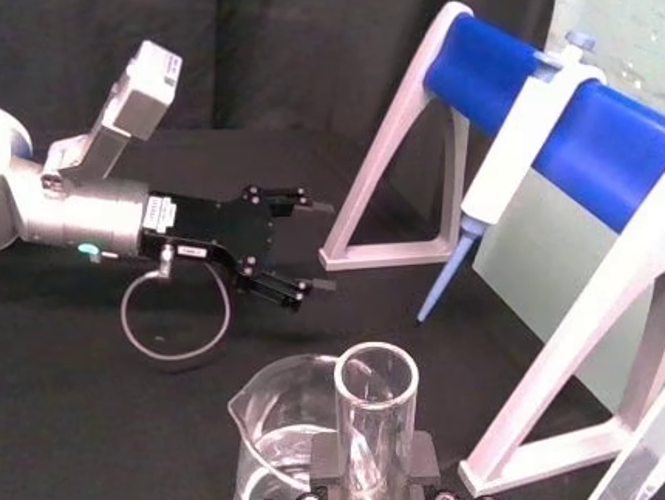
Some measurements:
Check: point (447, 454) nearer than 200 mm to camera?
No.

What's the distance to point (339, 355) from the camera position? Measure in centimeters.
Approx. 55 cm.

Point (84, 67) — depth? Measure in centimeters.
Approx. 78 cm.

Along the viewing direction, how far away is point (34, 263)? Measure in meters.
Approx. 0.57 m.

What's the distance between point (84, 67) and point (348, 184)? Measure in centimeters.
Approx. 38 cm.

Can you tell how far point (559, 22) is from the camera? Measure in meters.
Approx. 0.89 m.

